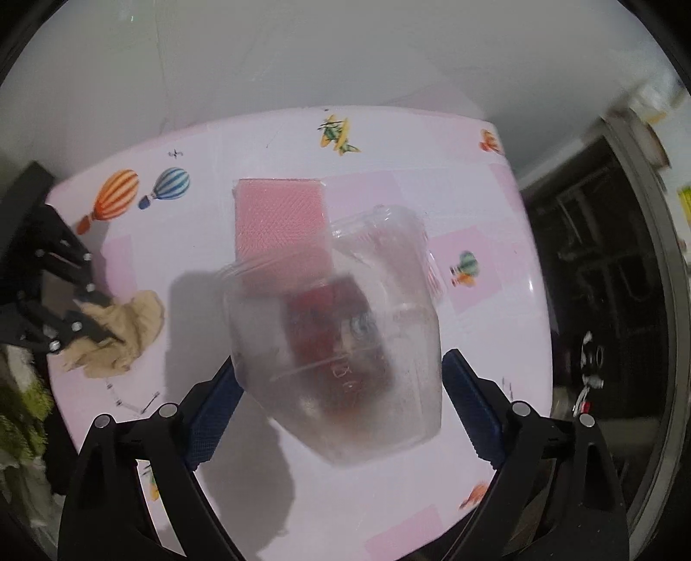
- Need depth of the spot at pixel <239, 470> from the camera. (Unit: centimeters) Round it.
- approximately 18 centimeters
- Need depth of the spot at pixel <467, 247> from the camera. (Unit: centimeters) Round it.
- approximately 30 centimeters
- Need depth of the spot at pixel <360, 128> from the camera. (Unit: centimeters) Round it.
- approximately 30 centimeters
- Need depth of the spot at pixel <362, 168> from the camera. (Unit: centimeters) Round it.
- approximately 29 centimeters
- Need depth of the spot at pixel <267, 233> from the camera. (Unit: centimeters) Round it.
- approximately 21 centimeters
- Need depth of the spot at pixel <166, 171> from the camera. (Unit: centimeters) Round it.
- approximately 22 centimeters
